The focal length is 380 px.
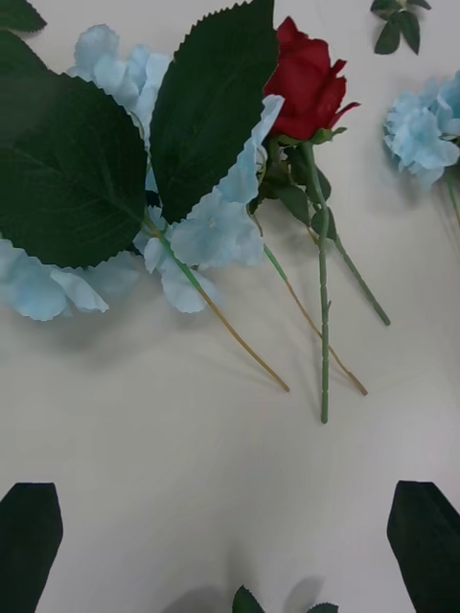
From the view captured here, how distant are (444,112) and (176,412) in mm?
425

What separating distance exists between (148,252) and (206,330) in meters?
0.092

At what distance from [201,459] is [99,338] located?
0.403 feet

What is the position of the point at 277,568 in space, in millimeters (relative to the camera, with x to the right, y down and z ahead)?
(42, 220, 311)

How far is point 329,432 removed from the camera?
35.6 cm

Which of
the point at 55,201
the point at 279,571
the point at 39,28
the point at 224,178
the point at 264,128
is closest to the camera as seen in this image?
the point at 55,201

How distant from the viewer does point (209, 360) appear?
0.308 m

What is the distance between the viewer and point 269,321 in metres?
0.341

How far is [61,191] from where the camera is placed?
0.178m

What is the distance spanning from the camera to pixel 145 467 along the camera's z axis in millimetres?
272

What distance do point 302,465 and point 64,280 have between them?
0.859 feet

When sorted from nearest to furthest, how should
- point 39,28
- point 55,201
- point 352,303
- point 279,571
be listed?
point 55,201 < point 39,28 < point 279,571 < point 352,303

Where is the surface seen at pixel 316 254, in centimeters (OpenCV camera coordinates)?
(9.0, -5.3, 38.0)

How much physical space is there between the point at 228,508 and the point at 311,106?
1.033 feet

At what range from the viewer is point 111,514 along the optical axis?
0.845 ft

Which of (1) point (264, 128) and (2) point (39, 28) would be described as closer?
(1) point (264, 128)

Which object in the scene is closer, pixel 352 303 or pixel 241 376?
pixel 241 376

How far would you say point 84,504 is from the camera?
250 mm

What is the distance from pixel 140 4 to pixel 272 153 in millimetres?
180

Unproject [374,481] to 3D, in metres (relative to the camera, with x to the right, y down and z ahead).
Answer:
(0.147, 0.176, 0.376)

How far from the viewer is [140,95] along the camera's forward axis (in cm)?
21.0

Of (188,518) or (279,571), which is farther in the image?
(279,571)

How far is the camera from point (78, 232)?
190 mm
